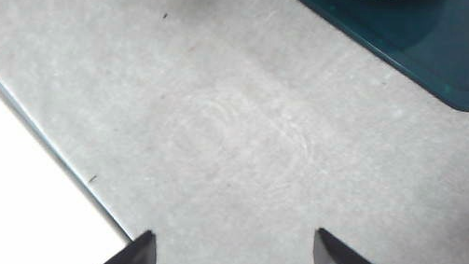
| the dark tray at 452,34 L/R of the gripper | right |
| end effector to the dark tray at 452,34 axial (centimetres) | 22 |
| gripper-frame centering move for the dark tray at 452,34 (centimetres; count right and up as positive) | (17, 3) |
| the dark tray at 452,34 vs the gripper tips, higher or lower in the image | higher |
